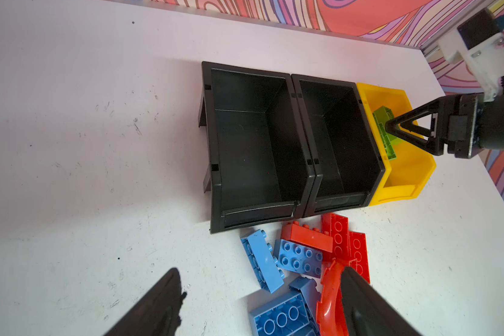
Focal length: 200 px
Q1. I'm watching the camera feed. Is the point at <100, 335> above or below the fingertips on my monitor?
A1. below

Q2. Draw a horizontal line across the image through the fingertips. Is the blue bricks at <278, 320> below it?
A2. yes

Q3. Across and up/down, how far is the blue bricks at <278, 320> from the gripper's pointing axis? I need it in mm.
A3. right 21 millimeters, down 172 millimeters

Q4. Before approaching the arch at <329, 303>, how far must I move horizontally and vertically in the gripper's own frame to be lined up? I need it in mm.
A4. right 79 millimeters, down 148 millimeters

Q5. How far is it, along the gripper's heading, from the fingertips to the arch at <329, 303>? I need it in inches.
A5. 3.0 inches

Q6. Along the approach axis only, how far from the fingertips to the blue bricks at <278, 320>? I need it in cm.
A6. 7.4 centimeters

